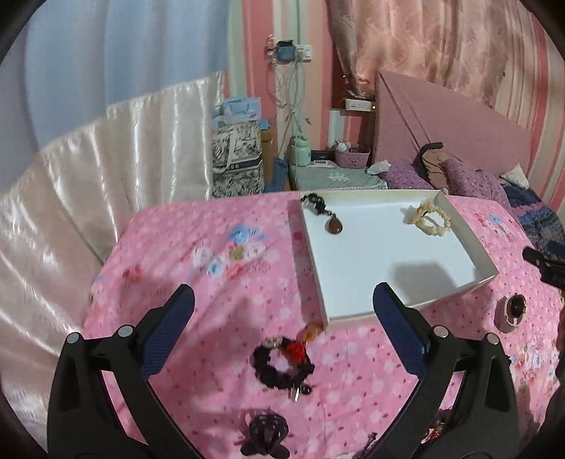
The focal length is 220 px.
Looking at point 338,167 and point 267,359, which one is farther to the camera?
point 338,167

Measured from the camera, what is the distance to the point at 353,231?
0.36m

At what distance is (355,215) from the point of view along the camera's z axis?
15.21 inches

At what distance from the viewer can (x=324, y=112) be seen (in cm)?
106.5

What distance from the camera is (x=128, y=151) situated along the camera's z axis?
0.36 metres

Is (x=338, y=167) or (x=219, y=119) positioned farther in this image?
(x=338, y=167)

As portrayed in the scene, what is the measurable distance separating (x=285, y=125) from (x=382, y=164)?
565mm

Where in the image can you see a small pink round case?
[510,312]

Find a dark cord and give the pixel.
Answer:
(333, 224)

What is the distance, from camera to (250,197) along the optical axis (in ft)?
1.41

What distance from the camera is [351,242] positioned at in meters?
0.34

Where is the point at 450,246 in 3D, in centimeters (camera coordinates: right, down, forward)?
(32.0, 4.1, 32.1)

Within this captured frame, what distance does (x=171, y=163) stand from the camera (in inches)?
21.39

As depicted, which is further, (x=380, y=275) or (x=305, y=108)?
(x=305, y=108)

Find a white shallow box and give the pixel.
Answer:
(487, 272)

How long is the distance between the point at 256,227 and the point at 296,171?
83.2cm

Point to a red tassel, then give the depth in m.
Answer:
(297,352), 0.207 m

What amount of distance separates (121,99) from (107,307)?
1.260 feet

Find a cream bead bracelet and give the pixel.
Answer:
[432, 216]

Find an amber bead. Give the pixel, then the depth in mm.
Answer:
[312,330], 239 mm

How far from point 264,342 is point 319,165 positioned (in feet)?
3.56

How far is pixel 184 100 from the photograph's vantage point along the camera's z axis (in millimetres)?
479

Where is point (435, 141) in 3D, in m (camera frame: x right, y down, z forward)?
(0.926, -0.507, 1.007)
